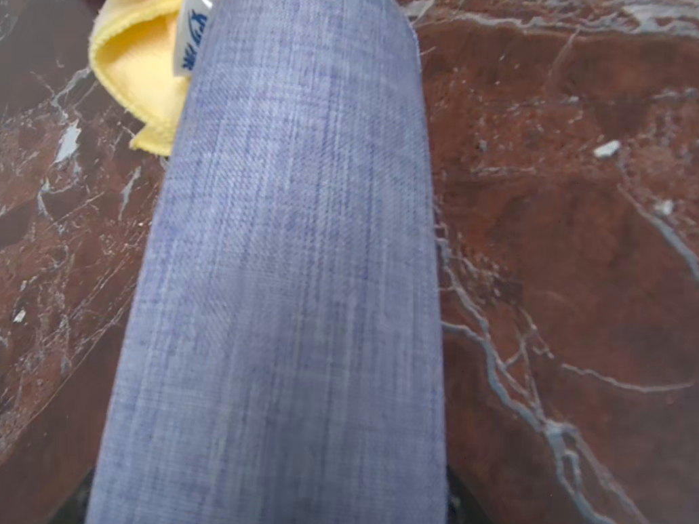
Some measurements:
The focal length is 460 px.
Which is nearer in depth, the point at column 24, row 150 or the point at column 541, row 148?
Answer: It's the point at column 541, row 148.
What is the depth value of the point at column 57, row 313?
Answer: Approximately 16.2 cm.
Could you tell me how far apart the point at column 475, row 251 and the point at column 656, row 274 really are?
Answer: roughly 3.5 cm
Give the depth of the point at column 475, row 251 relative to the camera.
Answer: Looks like 12.1 cm.
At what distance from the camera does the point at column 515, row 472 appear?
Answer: It's roughly 10.5 cm from the lens.
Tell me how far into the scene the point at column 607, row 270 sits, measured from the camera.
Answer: The depth is 11.1 cm.
